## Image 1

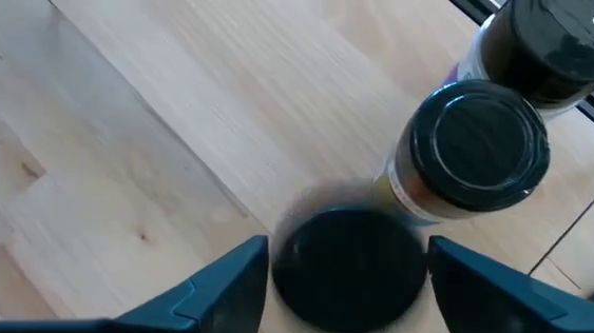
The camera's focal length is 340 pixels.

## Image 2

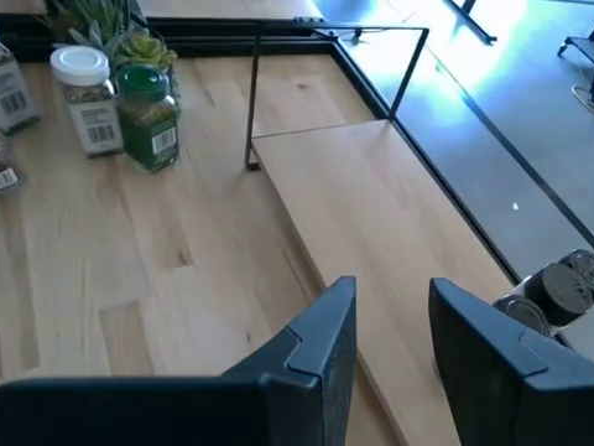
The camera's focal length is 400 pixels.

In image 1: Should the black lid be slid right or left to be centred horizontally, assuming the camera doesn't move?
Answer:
Left
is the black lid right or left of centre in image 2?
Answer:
Right
